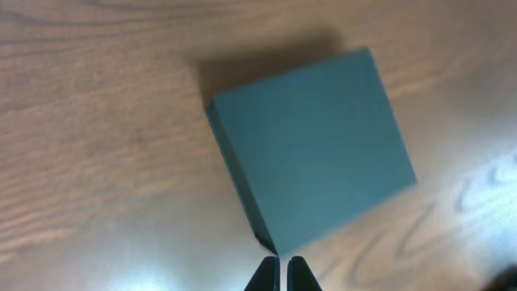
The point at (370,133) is 0.090 metres above the table.
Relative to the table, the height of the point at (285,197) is 0.090 metres.
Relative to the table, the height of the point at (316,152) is 0.089 metres.
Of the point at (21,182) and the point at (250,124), the point at (250,124) is higher.
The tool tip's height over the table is 0.306 metres.
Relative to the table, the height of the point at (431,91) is 0.000 metres.
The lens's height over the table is 0.397 metres.
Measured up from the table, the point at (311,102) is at 0.087 metres.
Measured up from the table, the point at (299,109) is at 0.087 metres.
